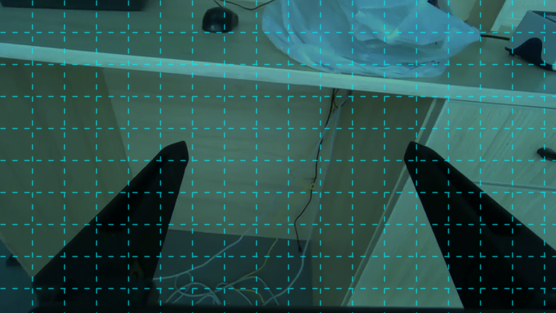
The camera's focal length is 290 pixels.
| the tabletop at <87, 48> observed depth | 14.0 inches |
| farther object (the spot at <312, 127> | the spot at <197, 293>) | the spot at <197, 293> |
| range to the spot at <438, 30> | 10.1 inches |
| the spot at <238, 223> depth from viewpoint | 46.7 inches |
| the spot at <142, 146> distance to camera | 37.7 inches |
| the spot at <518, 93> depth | 13.8 inches |
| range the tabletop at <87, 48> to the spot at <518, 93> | 21.2 inches |
